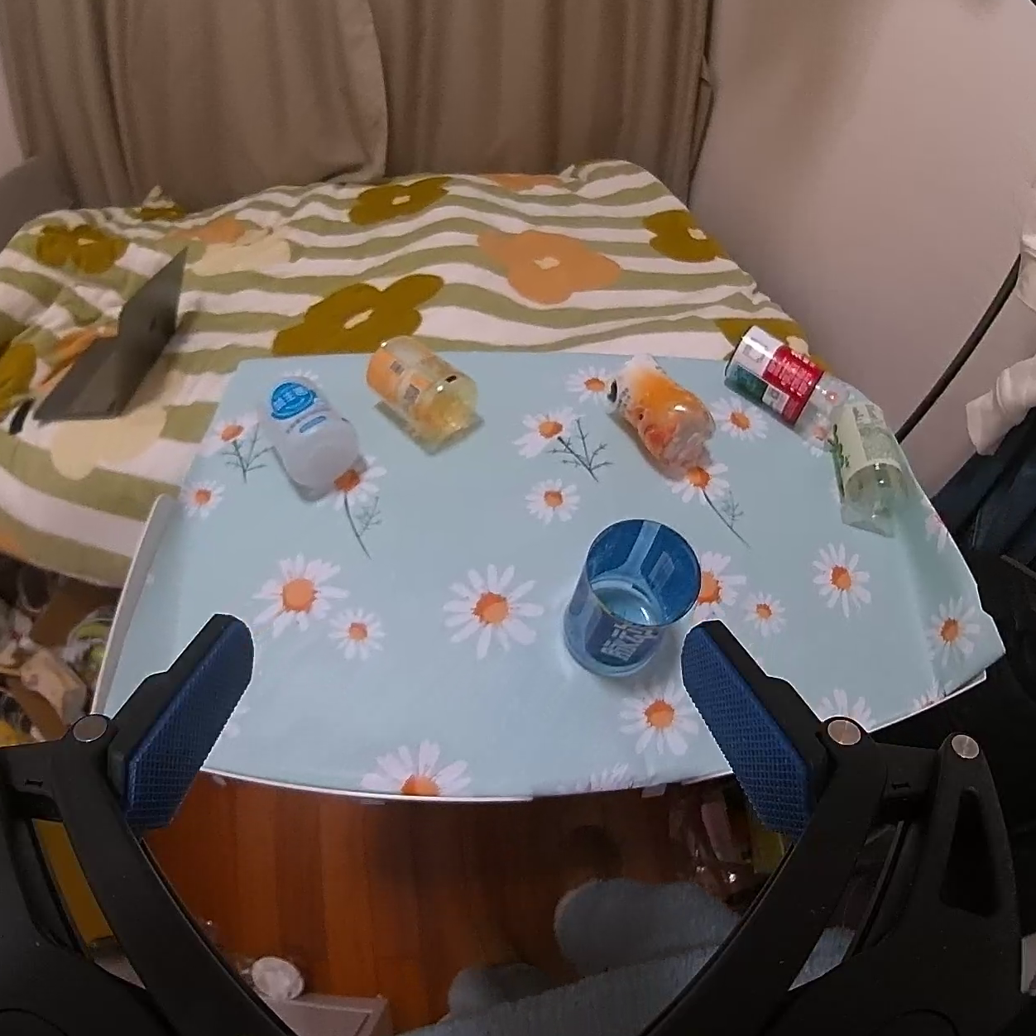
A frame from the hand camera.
After rotating the image a quarter turn to the right, would the blue cup sit below or above the small white bottle at (314, 441)?
A: above
B: below
B: below
Suppose an object were set at the exact midpoint of the small white bottle at (314, 441) and the blue cup. Would it show up right of the small white bottle at (314, 441) in the image?
A: no
B: yes
B: yes
